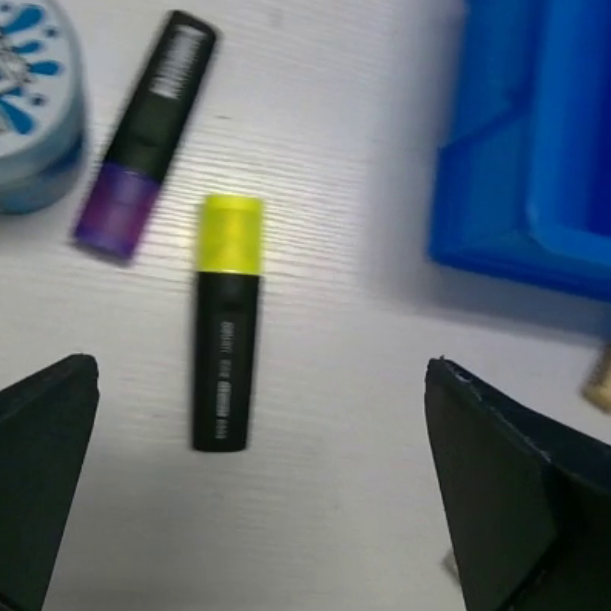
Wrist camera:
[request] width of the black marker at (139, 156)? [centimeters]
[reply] 2.4 centimeters
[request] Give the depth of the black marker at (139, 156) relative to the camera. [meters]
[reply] 0.237 meters
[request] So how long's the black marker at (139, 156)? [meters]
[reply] 0.105 meters
